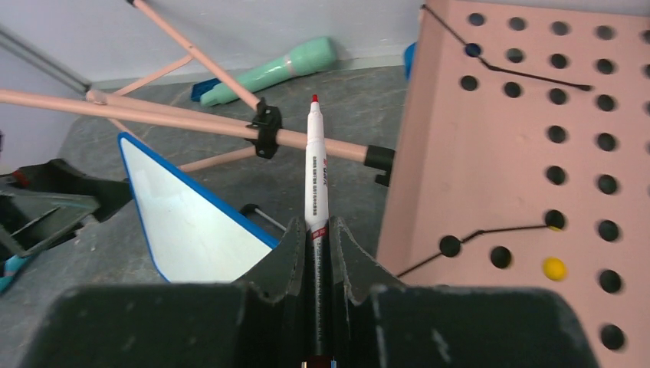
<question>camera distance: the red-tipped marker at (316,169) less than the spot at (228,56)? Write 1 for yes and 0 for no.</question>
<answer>1</answer>
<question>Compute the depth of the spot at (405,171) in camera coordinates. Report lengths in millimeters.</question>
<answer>312 millimeters</answer>
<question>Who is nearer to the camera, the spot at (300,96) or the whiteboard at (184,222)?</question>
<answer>The whiteboard at (184,222)</answer>
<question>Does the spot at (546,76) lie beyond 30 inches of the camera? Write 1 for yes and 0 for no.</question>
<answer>0</answer>
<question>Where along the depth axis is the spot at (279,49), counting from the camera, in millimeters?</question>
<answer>516 millimeters</answer>
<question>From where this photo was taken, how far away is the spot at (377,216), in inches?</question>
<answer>15.2 inches</answer>
